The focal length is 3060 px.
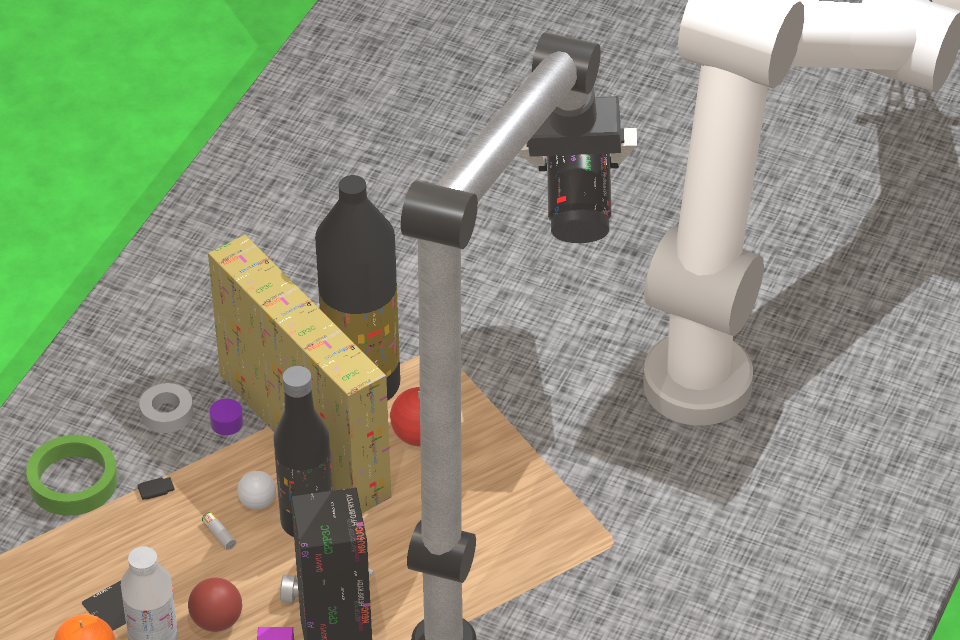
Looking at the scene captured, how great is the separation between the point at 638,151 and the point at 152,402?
0.719 m

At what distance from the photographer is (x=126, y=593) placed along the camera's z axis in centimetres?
319.4

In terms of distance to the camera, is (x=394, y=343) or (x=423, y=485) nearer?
(x=423, y=485)

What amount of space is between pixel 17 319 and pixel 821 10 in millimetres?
1823

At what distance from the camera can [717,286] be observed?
3.346 m

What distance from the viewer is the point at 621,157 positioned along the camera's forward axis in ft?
10.828

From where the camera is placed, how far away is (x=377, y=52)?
394.1 centimetres

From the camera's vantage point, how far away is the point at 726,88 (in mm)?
3210

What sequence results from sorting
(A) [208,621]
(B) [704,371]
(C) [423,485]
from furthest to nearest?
(B) [704,371]
(A) [208,621]
(C) [423,485]

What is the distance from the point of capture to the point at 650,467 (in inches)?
135.43

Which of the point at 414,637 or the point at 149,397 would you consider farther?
the point at 149,397

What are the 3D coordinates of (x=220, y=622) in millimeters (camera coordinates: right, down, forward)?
(-276, 321, 3246)

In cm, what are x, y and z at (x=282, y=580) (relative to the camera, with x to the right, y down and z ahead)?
(-21.3, 28.0, 329.0)

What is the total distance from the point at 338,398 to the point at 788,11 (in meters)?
0.630

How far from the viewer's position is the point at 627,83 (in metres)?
3.896

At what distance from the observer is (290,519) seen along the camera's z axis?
3.352 metres

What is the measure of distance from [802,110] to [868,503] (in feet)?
2.149

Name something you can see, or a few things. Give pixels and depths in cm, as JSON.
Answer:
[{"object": "cap", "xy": [226, 416], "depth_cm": 346.9}]
